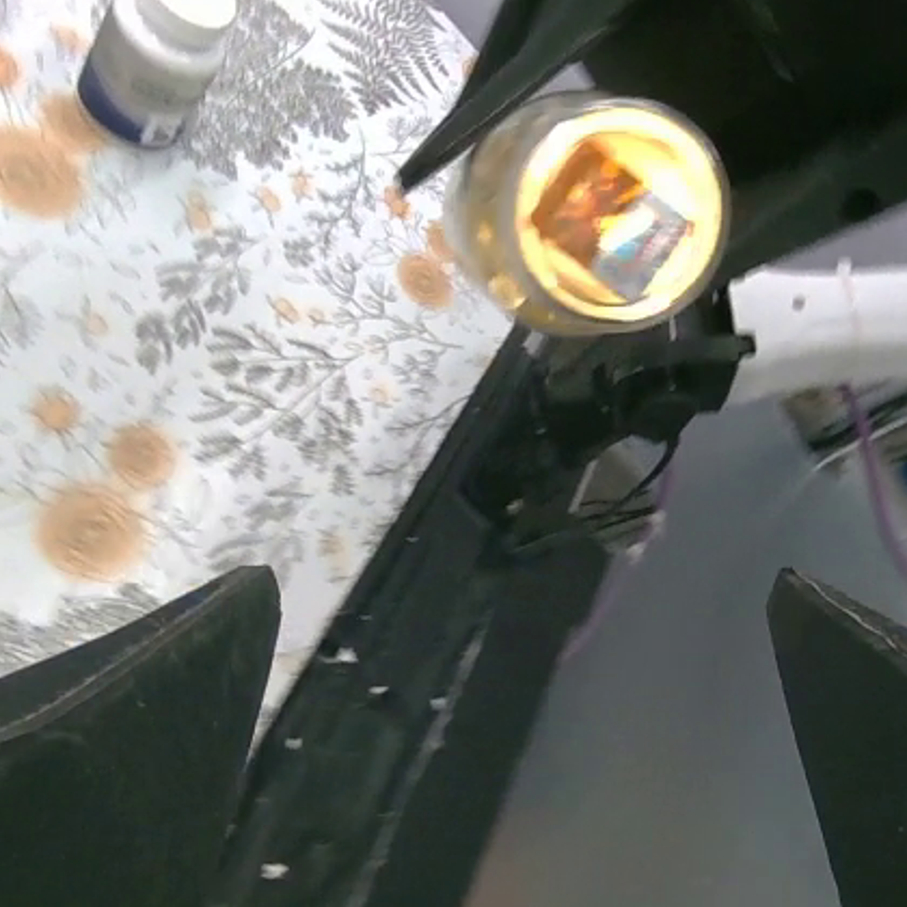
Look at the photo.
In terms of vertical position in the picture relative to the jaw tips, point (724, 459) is further up.
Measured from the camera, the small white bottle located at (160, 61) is 37.2 cm away.
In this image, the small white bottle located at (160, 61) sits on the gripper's left.
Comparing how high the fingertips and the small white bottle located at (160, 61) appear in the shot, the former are lower.
